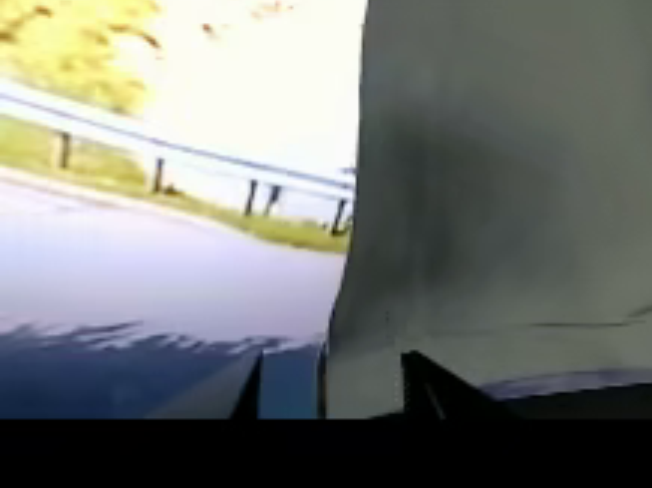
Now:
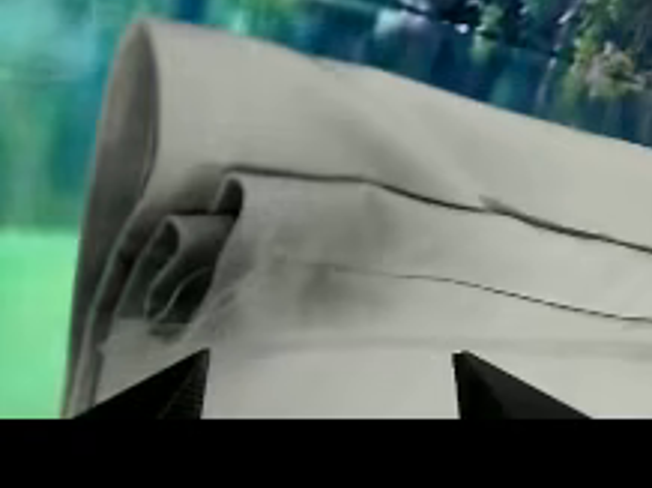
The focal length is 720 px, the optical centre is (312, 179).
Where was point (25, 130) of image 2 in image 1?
out of view
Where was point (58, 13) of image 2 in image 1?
out of view
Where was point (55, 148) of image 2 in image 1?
out of view
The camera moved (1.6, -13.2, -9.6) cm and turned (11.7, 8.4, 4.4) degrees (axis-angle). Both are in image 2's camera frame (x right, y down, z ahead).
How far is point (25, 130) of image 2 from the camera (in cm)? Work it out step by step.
In image 1: out of view, so can't triangulate
Depth ≈ 19.1 cm
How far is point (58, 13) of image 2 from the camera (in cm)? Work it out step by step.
In image 1: out of view, so can't triangulate
Depth ≈ 18.4 cm
